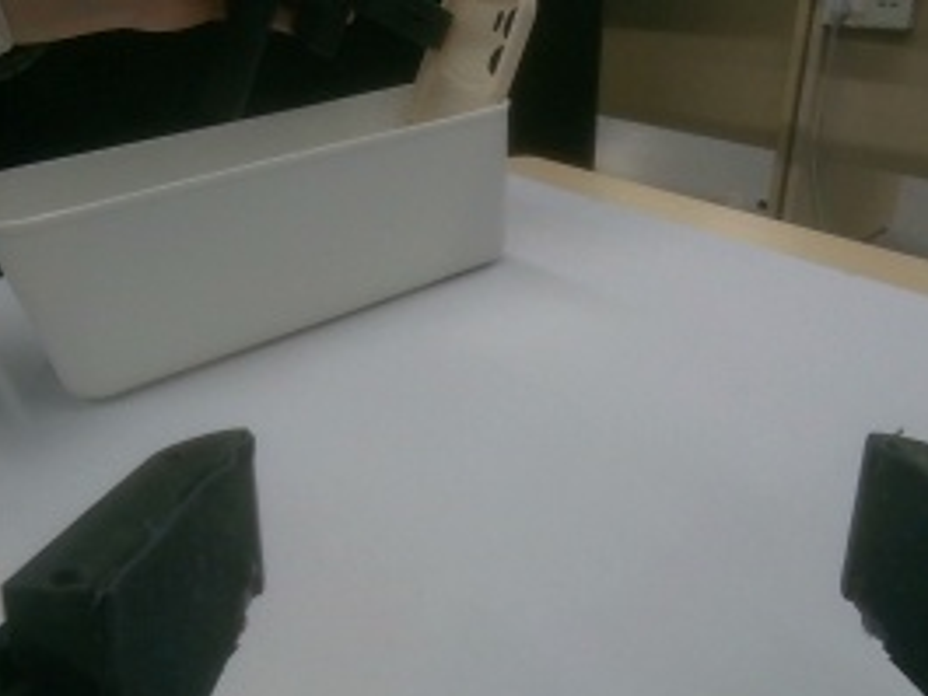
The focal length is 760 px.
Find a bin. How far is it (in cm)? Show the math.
Location: (246, 239)
Edges: (19, 300), (504, 120)
Size in pixels = √((504 - 19)² + (300 - 120)²) = 517 px
Actual size ≈ 26.2 cm
Distance = focal length × actual size / size in pixels = 760 × 26.2 / 517 = 38.5 cm
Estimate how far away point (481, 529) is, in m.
0.292
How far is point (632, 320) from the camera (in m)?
0.435
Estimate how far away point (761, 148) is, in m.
1.728
